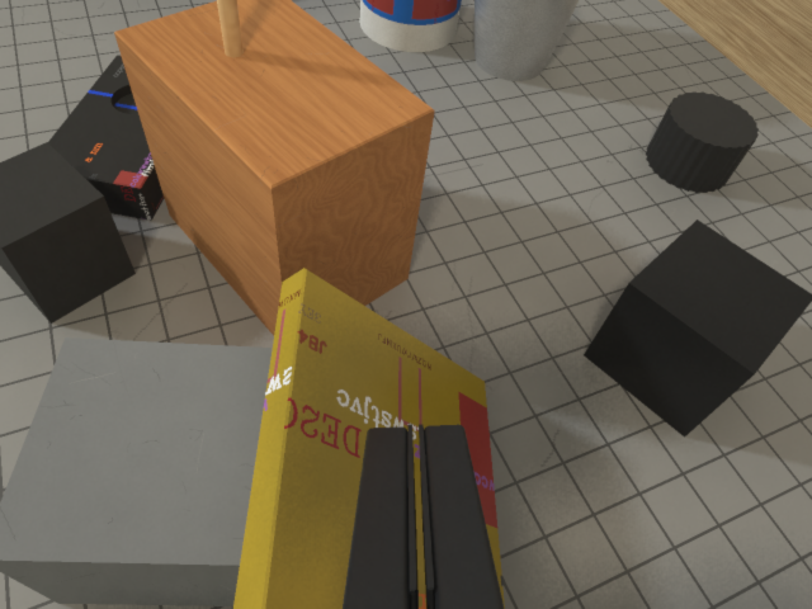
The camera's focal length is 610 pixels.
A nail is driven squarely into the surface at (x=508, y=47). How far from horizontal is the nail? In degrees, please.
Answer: 10
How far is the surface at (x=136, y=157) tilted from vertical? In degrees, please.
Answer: 90
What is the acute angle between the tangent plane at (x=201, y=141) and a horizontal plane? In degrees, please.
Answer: 90
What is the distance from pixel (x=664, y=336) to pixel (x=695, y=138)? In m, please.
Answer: 0.117
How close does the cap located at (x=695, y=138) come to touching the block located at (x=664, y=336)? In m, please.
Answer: 0.070
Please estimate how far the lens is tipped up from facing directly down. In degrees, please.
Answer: 37
